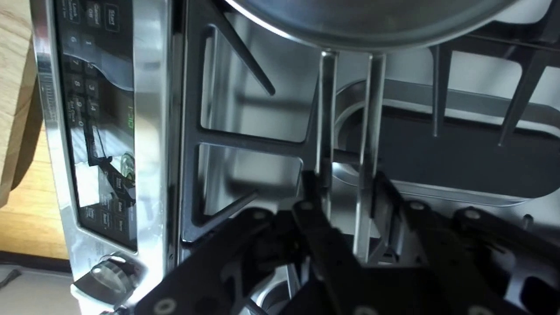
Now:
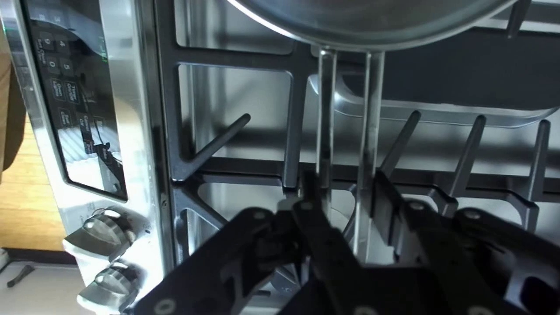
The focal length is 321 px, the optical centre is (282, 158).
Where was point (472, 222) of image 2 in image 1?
on the gripper
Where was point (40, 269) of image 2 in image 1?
[27, 274]
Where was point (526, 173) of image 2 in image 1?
hidden
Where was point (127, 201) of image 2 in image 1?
[135, 252]
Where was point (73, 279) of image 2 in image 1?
[59, 287]
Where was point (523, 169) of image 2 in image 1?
hidden
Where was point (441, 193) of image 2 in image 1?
hidden
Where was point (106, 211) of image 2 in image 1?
[112, 257]
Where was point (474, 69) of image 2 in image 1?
[467, 159]
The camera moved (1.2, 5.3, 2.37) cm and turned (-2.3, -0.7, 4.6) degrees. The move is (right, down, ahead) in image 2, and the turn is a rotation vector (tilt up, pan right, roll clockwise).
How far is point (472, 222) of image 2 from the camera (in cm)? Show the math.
Same point in image 1: it moves with the camera, so can't triangulate
Estimated depth ≈ 11.5 cm
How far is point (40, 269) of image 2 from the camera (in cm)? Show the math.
Same point in image 1: (27, 274)
Lens distortion: small
Without the rotation = (27, 274) rotated by (2.3, 0.7, -4.6) degrees = (46, 278)
Disparity in y = 278 − 269 = 9 px, too small to triangulate
Estimated depth ≈ 152.6 cm
